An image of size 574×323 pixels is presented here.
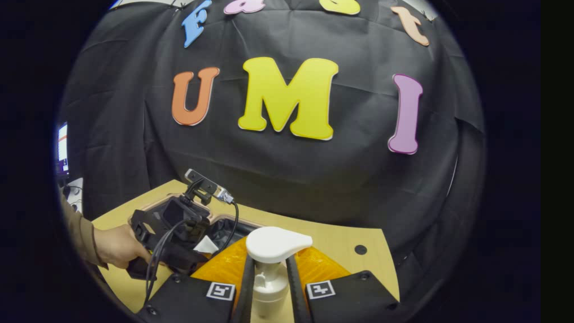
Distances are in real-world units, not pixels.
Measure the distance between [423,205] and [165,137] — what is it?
4.275 feet

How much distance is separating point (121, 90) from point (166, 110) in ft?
1.17

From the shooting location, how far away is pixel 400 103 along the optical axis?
1.806 ft

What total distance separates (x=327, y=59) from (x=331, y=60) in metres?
0.01

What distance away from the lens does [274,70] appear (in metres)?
0.62

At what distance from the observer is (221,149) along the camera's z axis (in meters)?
0.74

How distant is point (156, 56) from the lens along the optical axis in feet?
2.37

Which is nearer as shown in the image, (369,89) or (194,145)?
(369,89)

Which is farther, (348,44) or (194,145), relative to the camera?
(194,145)

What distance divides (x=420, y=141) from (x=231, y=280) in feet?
2.46

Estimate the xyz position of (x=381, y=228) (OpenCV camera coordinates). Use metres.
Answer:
(0.425, 0.326, 0.695)

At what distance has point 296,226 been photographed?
68.1cm

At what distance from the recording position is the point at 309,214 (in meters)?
0.74

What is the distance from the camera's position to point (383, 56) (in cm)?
52.4

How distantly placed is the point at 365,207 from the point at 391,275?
0.34 metres

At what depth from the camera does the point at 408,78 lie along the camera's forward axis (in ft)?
1.70

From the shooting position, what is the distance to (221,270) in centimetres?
8.0

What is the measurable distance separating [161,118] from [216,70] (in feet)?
1.39

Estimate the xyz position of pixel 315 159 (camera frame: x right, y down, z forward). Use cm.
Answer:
(10.5, -0.9, 67.1)

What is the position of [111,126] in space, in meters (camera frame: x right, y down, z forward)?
(-0.945, -0.239, 0.650)
